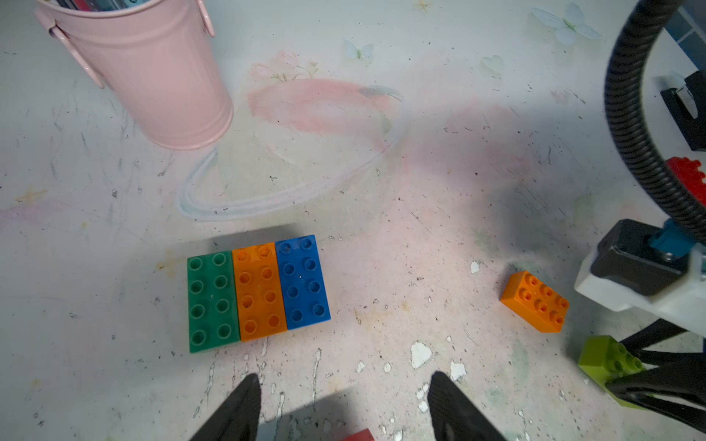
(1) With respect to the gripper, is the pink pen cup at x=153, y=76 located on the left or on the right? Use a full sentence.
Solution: Horizontally, the pink pen cup at x=153, y=76 is offset from the gripper to the left.
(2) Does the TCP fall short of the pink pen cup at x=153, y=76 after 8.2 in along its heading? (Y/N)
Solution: N
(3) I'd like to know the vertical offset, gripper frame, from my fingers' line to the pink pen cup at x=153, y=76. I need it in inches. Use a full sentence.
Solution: According to the wrist camera, the pink pen cup at x=153, y=76 sits relative to the claw's center line at 4.1 in up.
